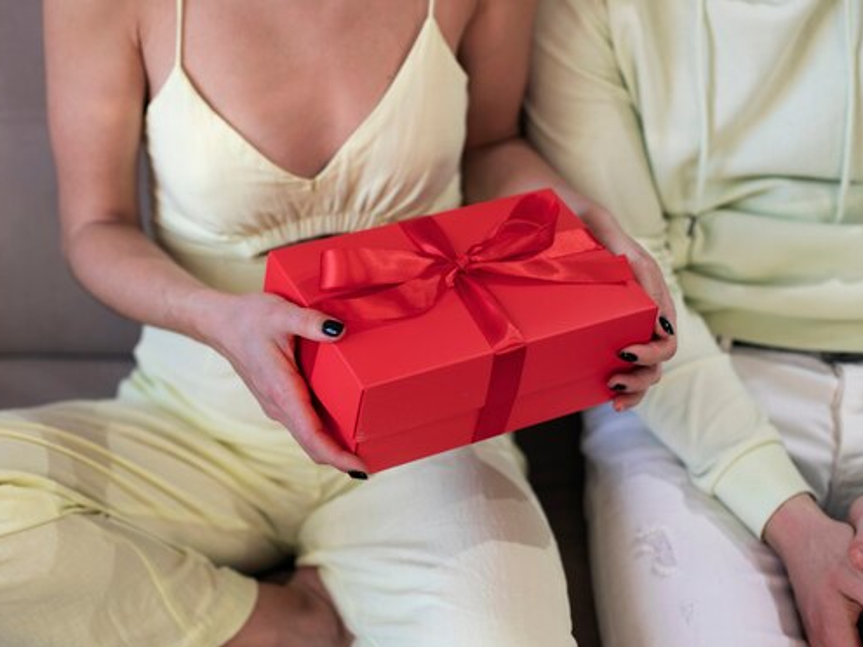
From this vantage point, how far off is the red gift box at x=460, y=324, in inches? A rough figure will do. 49 in.
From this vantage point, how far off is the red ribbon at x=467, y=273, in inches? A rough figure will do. 50 in.
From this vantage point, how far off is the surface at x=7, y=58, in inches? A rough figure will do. 63 in.
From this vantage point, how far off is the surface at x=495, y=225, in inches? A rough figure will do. 52 in.
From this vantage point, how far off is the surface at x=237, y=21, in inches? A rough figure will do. 55 in.
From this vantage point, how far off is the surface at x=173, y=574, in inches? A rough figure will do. 56 in.
